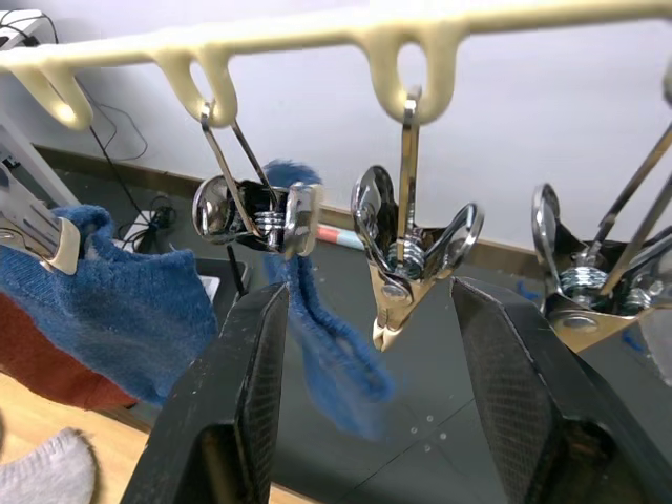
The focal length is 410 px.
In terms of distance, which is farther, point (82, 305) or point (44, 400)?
point (44, 400)

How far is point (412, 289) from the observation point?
0.147m

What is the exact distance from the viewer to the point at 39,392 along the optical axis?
26.4 centimetres

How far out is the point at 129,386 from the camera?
25.4 cm

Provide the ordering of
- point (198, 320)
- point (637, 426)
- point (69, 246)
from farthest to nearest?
point (198, 320)
point (69, 246)
point (637, 426)

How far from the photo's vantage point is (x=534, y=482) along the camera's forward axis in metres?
0.066

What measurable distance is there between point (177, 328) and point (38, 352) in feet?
0.341

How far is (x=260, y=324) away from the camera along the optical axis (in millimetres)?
77

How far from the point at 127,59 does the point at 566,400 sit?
4.27 inches

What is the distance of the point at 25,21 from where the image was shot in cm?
87.5

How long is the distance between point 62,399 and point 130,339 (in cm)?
10.8

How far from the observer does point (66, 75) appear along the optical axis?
0.101m

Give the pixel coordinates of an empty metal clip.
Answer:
(404, 258)

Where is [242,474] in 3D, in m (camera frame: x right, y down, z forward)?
(-0.015, 0.035, 0.063)

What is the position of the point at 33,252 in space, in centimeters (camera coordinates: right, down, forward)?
(-12.3, 0.0, 16.2)

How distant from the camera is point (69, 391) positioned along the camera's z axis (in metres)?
0.280

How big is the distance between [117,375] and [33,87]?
7.50 inches

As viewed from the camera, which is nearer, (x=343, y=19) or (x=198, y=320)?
(x=343, y=19)
